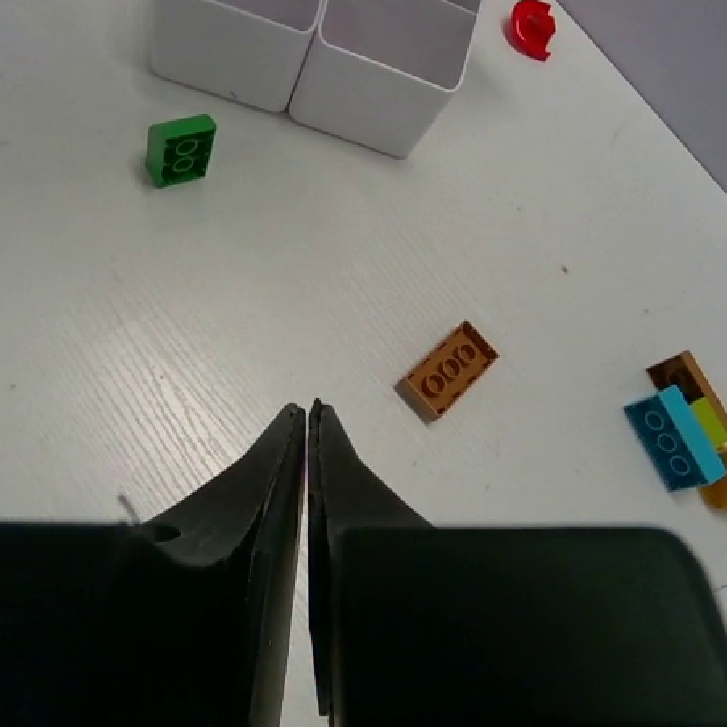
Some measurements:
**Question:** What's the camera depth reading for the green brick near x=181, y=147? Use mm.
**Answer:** Roughly 358 millimetres

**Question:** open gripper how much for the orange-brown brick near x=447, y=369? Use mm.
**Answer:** Roughly 31 millimetres

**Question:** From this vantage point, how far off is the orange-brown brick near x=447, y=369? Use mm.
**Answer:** Roughly 390 millimetres

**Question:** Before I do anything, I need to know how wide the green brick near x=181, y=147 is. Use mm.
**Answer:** Roughly 40 millimetres

